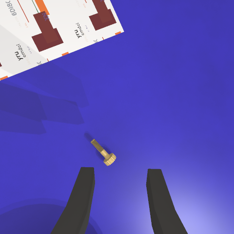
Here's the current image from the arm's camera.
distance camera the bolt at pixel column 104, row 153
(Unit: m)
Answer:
roughly 0.165 m
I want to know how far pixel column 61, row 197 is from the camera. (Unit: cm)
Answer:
roughly 16.3 cm
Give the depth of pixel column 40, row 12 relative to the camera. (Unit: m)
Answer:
roughly 0.160 m
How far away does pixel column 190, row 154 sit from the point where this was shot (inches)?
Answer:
roughly 7.8 in
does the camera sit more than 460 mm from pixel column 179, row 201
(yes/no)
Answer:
no
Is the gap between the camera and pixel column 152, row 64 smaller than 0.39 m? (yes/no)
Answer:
yes
